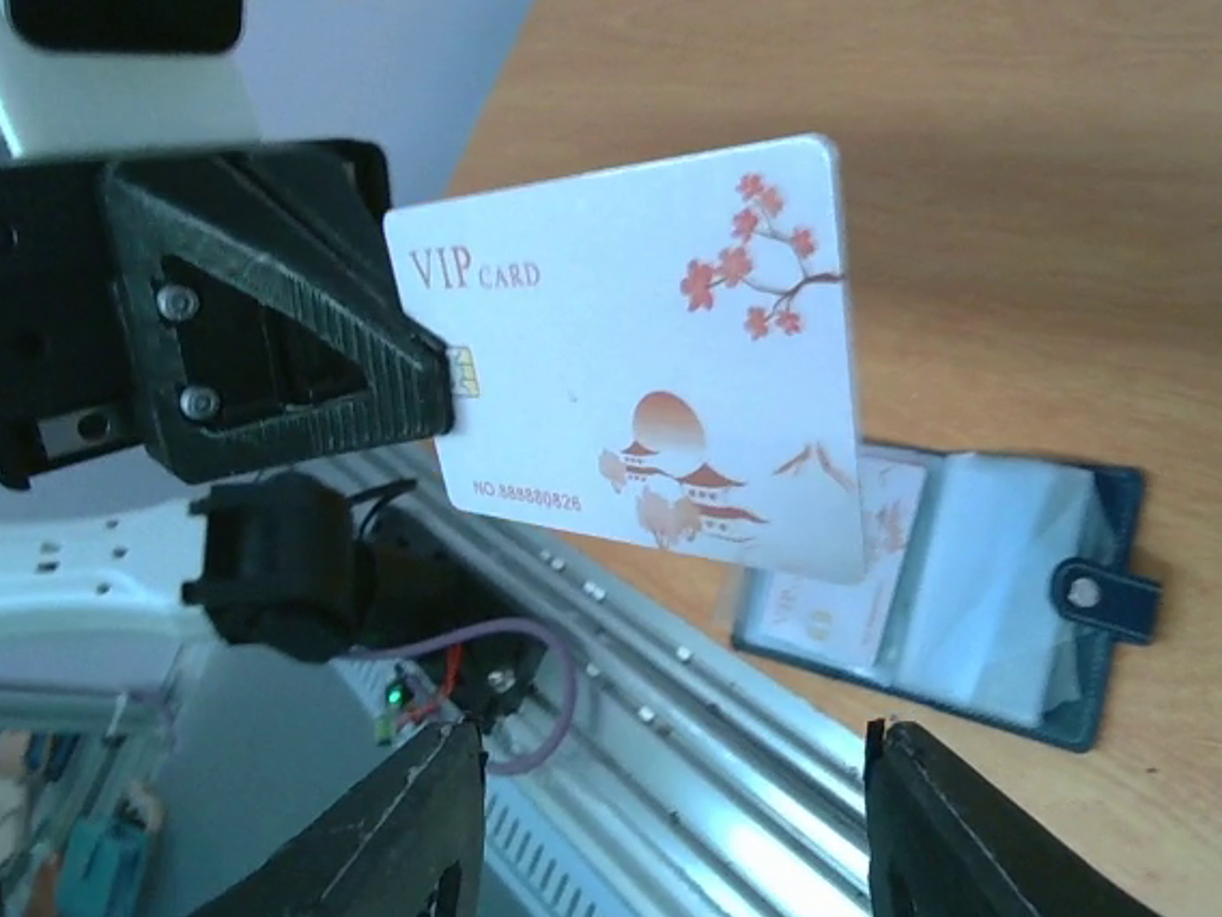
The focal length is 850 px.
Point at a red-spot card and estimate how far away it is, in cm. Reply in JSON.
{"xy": [642, 321], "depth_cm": 11.1}
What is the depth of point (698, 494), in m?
0.116
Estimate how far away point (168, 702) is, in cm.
72.4
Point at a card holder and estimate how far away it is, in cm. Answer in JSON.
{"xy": [1010, 605], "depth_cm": 30.7}
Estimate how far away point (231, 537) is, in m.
0.418
